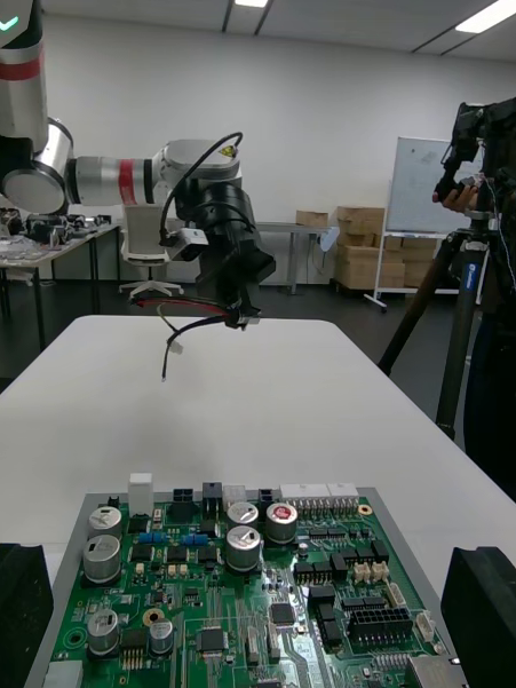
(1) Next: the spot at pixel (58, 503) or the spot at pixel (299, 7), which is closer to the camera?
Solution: I'd say the spot at pixel (58, 503).
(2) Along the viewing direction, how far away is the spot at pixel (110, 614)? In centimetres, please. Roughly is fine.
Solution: 19 centimeters from the camera.
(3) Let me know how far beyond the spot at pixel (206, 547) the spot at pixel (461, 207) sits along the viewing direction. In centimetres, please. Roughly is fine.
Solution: The gap is 85 centimeters.
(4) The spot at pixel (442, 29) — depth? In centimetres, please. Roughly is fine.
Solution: Somewhere near 419 centimeters.
